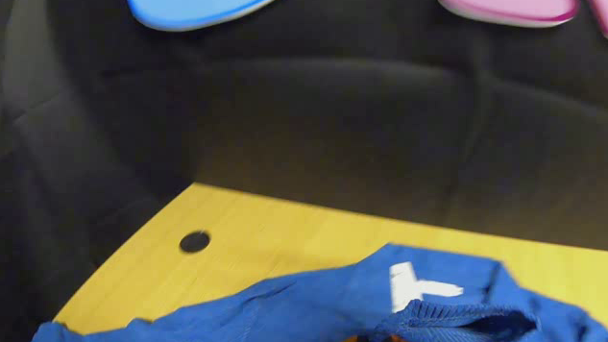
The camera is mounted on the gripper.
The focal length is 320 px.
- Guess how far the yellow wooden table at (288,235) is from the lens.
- Roughly 434 millimetres.
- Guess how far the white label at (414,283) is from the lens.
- Roughly 322 millimetres.
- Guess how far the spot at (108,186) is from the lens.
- Roughly 572 millimetres.
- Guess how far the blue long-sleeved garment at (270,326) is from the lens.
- Roughly 296 millimetres.
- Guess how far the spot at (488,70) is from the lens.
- Roughly 239 millimetres.
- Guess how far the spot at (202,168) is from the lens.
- Roughly 534 millimetres.
